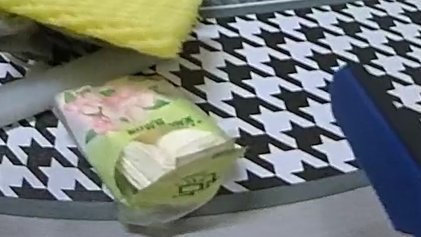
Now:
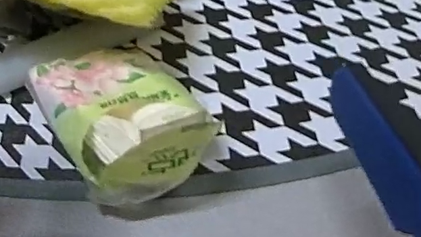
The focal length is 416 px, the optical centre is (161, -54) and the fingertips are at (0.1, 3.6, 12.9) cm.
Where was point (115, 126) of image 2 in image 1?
[144, 152]
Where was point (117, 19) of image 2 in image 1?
[144, 51]
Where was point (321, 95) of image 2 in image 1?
[331, 120]
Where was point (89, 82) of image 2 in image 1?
[115, 109]
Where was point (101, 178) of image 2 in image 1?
[131, 200]
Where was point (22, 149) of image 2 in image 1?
[48, 172]
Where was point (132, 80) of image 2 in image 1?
[157, 107]
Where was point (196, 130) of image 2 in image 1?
[225, 156]
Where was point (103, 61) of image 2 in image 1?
[127, 88]
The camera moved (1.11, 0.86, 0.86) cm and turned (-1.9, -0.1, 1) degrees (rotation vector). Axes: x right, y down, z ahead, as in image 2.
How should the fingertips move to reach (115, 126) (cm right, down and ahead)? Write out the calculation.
Match in image 1: (144, 152)
Lens distortion: large, but it has little effect on this depth
Corrected for the turn = (144, 152) rotated by (1.9, 0.1, -1) degrees = (148, 135)
Parallax in x = 148 - 115 = 33 px
Pixels from centre = 148 - 161 = -13 px
Depth = (focal length * move right - pixels from centre * move ahead) / parallax = (416 * 1.11 - (-13) * 0.86) / 33 = (461.76 - (-11.18)) / 33 = 472.94 / 33 = 14.3 cm
Right of the camera ≈ -1.7 cm
Down from the camera ≈ 6.7 cm
Offset = (right, down, depth) - fingertips = (-1.7, 6.7, 14.3) - (0.1, 3.6, 12.9) = (-1.8, 3.1, 1.4) cm
Between the fingers? no
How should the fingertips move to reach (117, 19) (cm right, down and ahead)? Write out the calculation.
Match in image 1: (144, 51)
Lens distortion: small
Corrected for the turn = (144, 51) rotated by (1.9, 0.1, -1) degrees = (147, 37)
Parallax in x = 147 - 117 = 30 px
Pixels from centre = 147 - 161 = -14 px
Depth = (focal length * move right - pixels from centre * move ahead) / parallax = (416 * 1.11 - (-14) * 0.86) / 30 = (461.76 - (-12.04)) / 30 = 473.8 / 30 = 15.8 cm
Right of the camera = (x - centre x) * depth / focal length = (117 - 161) * 15.8 / 416 = -1.7 cm
Down from the camera = (y - centre y) * depth / focal length = (19 - (-54)) * 15.8 / 416 = 2.8 cm
Offset = (right, down, depth) - fingertips = (-1.7, 2.8, 15.8) - (0.1, 3.6, 12.9) = (-1.8, -0.8, 2.9) cm
Between the fingers? no
